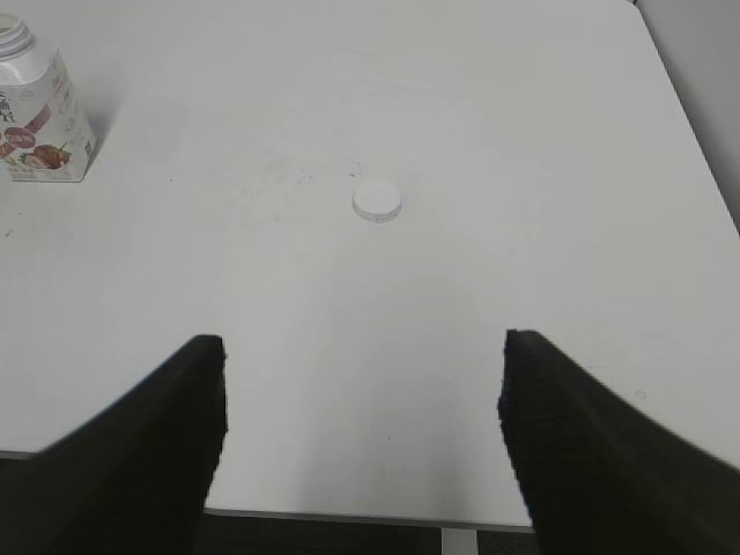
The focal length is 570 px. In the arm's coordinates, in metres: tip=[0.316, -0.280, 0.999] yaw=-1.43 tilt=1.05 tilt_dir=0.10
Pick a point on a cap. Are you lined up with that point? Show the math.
Cap: pixel (377, 200)
Going straight down, the gripper lands at: (336, 549)
Offset right in the image ≈ 0.027 m
Offset up in the image ≈ 0.244 m
Image right, in the arm's axes = (cos(yaw), sin(yaw)) = (cos(-1.43), sin(-1.43)) = (0.140, -0.990)
Image up, in the arm's axes = (-sin(yaw), cos(yaw)) = (0.990, 0.140)
Move = offset right · image right + offset up · image up = 0.027 · (0.140, -0.990) + 0.244 · (0.990, 0.140) = (0.245, 0.007) m
New position = tip + move = (0.316, -0.280) + (0.245, 0.007) = (0.561, -0.273) m
Length of the move = √(0.245² + 0.007²) = 0.245 m
Lined up (within 0.02 m)? 0.245 ≥ 0.02, so no
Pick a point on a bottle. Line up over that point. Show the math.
Bottle: pixel (41, 115)
Going straight down, the gripper lands at: (336, 549)
Offset right in the image ≈ -0.208 m
Offset up in the image ≈ 0.262 m
Image right, in the arm's axes = (cos(yaw), sin(yaw)) = (cos(-1.43), sin(-1.43)) = (0.140, -0.990)
Image up, in the arm's axes = (-sin(yaw), cos(yaw)) = (0.990, 0.140)
Move = offset right · image right + offset up · image up = -0.208 · (0.140, -0.990) + 0.262 · (0.990, 0.140) = (0.230, 0.243) m
New position = tip + move = (0.316, -0.280) + (0.230, 0.243) = (0.546, -0.037) m
Length of the move = √(0.230² + 0.243²) = 0.335 m
Lined up already (within 0.02 m)? 0.335 ≥ 0.02, so no
